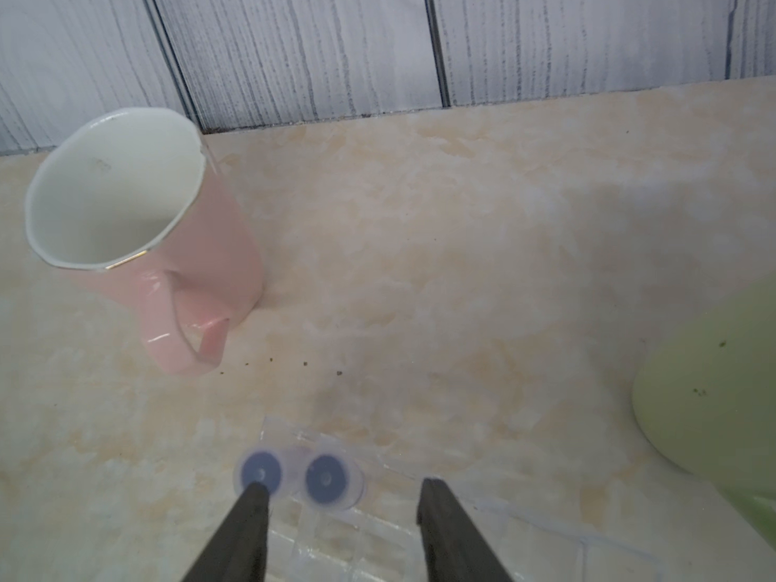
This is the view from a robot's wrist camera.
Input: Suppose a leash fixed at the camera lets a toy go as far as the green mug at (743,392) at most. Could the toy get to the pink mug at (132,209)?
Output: no
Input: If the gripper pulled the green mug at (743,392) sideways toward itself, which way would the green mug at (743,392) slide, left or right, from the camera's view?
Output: left
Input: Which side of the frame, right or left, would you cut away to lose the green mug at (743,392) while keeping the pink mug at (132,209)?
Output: right
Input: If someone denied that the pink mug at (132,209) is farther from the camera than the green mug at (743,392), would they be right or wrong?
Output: wrong
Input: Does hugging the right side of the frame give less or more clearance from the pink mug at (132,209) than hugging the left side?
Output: more
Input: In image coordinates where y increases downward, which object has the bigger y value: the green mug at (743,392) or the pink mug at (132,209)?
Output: the green mug
